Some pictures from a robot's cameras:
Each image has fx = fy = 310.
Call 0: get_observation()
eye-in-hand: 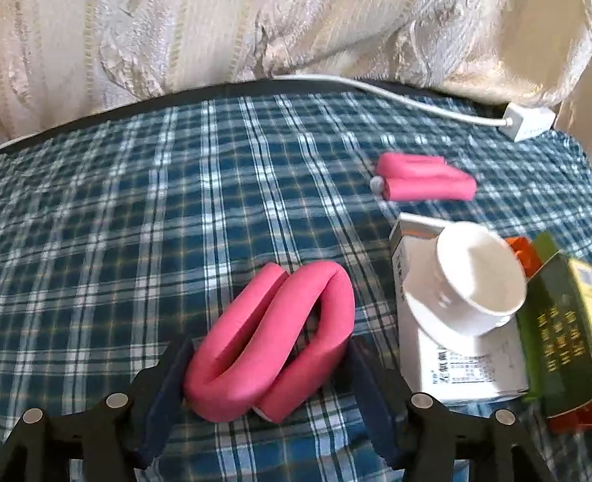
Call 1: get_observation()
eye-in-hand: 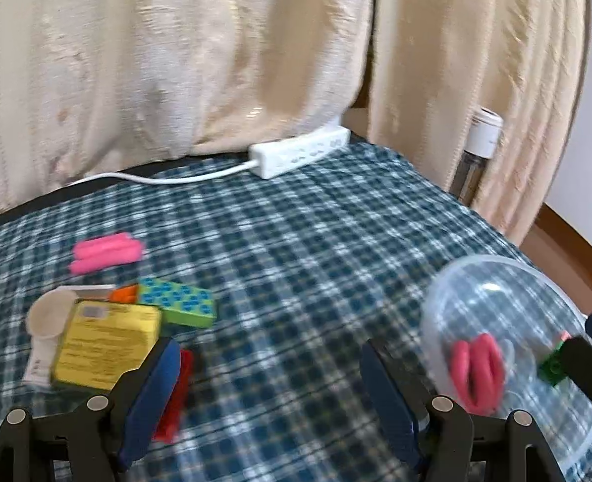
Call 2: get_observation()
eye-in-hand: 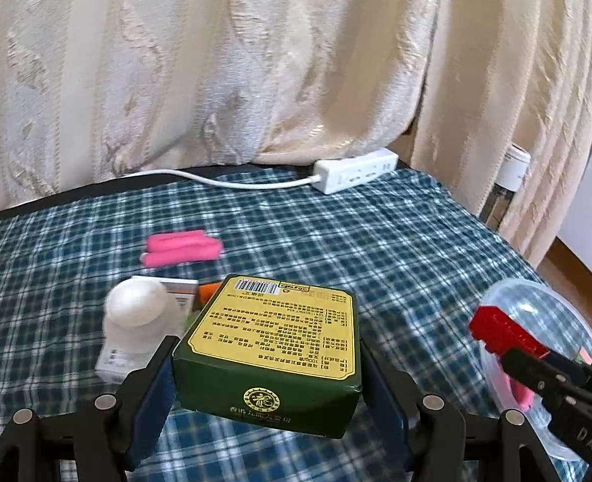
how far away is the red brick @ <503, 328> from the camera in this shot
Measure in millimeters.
around 166mm

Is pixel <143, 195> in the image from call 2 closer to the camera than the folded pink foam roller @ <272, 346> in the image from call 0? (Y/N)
N

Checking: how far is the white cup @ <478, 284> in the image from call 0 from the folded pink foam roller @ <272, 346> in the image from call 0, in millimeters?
around 93mm

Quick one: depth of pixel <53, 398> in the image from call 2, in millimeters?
around 153mm

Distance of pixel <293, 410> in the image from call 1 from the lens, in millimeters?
around 182mm

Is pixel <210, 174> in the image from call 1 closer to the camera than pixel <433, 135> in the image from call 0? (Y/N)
N

